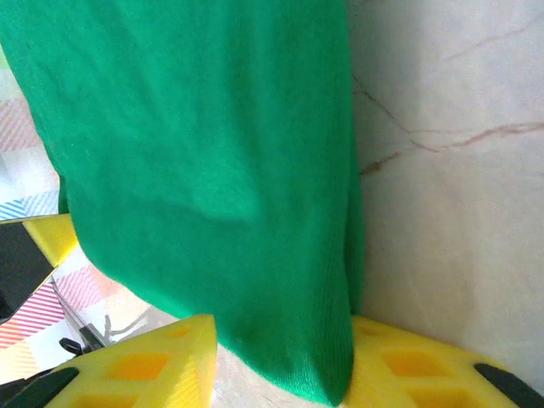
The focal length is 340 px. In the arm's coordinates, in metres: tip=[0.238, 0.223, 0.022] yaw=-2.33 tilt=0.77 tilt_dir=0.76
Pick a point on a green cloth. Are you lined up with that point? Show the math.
Green cloth: pixel (193, 119)
Going straight down, the gripper lands at: (273, 331)
Offset right in the picture ≈ -0.033 m
Offset up in the picture ≈ 0.054 m
Picture right, in the arm's axes = (cos(yaw), sin(yaw)) = (cos(-2.33), sin(-2.33)) = (-0.688, -0.725)
Picture up, in the arm's axes = (-sin(yaw), cos(yaw)) = (0.725, -0.688)
Move = offset right · picture right + offset up · picture up = -0.033 · (-0.688, -0.725) + 0.054 · (0.725, -0.688) = (0.062, -0.013) m
Goal = tip + move = (0.238, 0.223) + (0.062, -0.013) = (0.300, 0.210) m
Length of the move = √(0.062² + (-0.013)²) = 0.063 m
Lined up (within 0.02 m)? 0.063 ≥ 0.02, so no
